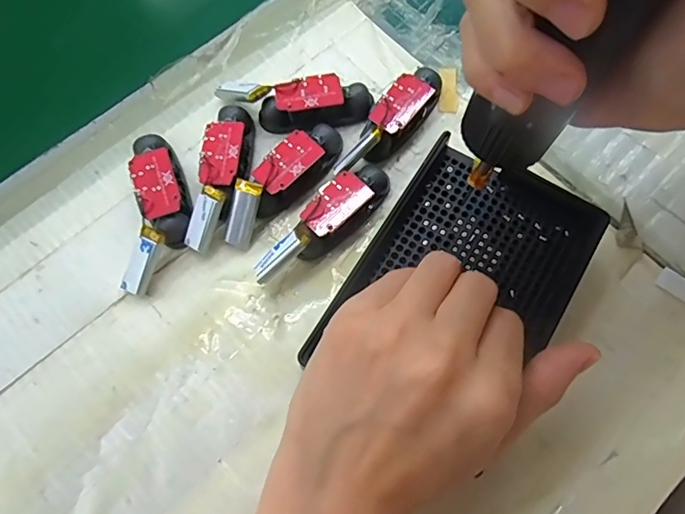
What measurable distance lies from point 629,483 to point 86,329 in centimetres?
26.7

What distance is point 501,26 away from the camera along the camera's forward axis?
0.127m

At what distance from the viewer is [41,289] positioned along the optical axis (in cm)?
24.4

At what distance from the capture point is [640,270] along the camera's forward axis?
0.805 feet

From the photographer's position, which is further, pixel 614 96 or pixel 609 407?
pixel 609 407

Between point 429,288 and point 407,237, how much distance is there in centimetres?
7.2

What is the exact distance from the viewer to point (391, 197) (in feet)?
0.854

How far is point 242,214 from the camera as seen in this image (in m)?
0.242

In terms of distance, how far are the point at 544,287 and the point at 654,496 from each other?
103mm

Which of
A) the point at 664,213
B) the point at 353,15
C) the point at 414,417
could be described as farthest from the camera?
the point at 353,15

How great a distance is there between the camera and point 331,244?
0.808 ft

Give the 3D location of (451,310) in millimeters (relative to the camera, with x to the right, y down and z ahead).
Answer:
(37, 18, 159)

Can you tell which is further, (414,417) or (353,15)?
(353,15)

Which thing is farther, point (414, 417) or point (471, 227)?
point (471, 227)

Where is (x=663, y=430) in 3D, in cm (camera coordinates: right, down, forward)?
(14.9, 8.1, 22.0)

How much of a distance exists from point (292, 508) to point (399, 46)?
0.258 m

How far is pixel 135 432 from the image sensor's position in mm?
223

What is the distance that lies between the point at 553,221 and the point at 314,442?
0.159 m

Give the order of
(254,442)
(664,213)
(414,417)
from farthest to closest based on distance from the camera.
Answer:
(664,213)
(254,442)
(414,417)

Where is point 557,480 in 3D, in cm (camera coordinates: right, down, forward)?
(9.7, 10.1, 21.4)

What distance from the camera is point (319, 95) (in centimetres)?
25.7

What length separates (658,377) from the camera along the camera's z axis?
0.747 feet

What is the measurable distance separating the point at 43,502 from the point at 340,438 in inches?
6.06
